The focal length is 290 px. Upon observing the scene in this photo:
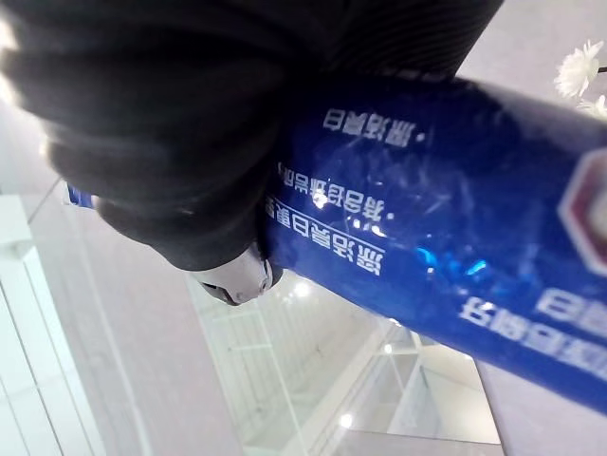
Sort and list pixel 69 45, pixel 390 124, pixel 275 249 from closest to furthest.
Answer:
pixel 69 45
pixel 390 124
pixel 275 249

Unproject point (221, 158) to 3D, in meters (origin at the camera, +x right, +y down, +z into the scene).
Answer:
(-0.014, -0.015, 0.054)

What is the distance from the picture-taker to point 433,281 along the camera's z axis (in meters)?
0.056

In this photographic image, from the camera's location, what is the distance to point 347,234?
0.214ft

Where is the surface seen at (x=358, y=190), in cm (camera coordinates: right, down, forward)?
(1.3, -1.0, 6.1)

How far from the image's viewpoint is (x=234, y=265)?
0.079 meters

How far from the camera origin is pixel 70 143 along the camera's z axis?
50 mm

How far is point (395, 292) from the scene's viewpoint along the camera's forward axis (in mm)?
63

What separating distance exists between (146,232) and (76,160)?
0.019 metres

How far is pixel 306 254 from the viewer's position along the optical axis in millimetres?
74

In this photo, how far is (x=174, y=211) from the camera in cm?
6.0

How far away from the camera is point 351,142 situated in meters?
0.061

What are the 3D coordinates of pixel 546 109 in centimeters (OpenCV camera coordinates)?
(4.4, -2.3, 4.9)

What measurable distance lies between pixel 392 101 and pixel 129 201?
0.056 meters

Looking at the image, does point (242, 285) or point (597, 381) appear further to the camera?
point (242, 285)

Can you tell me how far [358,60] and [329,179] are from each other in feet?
0.088

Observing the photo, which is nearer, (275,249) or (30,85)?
(30,85)

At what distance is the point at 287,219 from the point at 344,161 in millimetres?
20

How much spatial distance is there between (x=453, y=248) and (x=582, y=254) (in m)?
0.017

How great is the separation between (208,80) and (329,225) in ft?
0.125

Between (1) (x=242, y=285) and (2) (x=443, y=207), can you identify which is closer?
(2) (x=443, y=207)

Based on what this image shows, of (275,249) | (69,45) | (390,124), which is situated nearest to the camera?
(69,45)

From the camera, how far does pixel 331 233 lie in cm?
6.8
